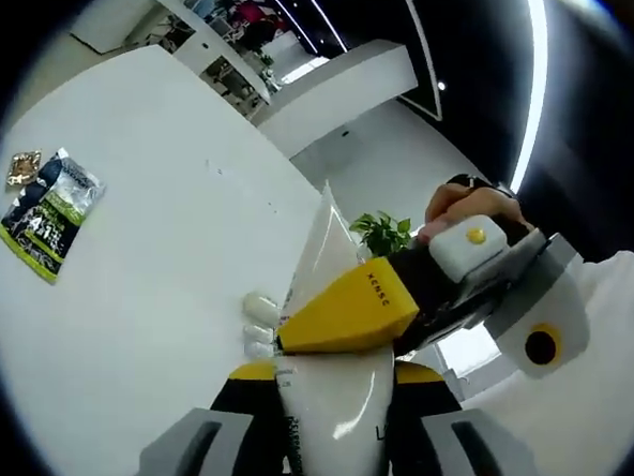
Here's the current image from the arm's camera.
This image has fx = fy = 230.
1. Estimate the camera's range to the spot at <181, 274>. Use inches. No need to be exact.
About 11 inches from the camera.
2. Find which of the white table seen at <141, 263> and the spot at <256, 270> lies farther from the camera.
The spot at <256, 270>, it's more distant.
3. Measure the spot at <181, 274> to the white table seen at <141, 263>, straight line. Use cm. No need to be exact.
Estimated: 6 centimeters.
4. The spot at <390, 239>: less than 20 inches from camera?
nope
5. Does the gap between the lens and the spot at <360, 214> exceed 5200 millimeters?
nope
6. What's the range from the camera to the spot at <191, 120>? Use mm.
490 millimeters from the camera.
